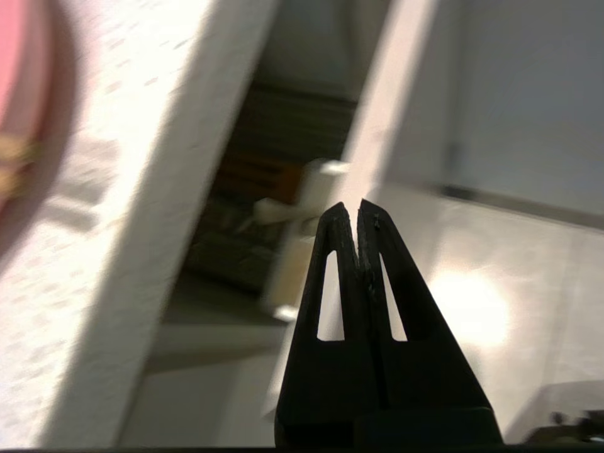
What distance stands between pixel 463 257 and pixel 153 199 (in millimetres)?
867

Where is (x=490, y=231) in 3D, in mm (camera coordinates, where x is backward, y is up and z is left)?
(-913, -13, -428)

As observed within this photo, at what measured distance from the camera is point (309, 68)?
1.511 feet

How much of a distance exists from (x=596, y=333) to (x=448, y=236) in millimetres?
354

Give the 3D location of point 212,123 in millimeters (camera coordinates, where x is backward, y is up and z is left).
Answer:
(-191, 47, 41)

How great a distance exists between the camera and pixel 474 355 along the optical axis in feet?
2.846

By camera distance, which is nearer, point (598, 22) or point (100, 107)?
point (100, 107)

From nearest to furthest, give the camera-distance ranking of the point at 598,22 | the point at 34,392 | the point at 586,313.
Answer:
the point at 34,392
the point at 598,22
the point at 586,313

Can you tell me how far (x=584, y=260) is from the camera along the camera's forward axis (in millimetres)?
844

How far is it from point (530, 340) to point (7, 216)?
93.4 centimetres

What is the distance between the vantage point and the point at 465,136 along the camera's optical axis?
2.065 feet

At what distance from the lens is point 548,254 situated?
0.868 metres

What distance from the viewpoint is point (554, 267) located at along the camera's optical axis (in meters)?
0.859

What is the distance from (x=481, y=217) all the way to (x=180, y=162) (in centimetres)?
88.0

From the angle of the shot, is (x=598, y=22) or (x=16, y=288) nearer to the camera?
(x=16, y=288)

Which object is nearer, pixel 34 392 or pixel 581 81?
pixel 34 392

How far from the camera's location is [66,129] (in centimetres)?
18.0

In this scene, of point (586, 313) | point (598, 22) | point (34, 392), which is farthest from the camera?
point (586, 313)

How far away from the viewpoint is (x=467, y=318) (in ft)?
2.924

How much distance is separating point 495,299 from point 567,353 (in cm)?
17.3

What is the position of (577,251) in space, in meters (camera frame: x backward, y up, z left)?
(-0.852, -0.054, -0.592)

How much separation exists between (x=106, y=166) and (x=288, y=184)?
30.7cm

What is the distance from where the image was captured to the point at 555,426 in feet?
2.604
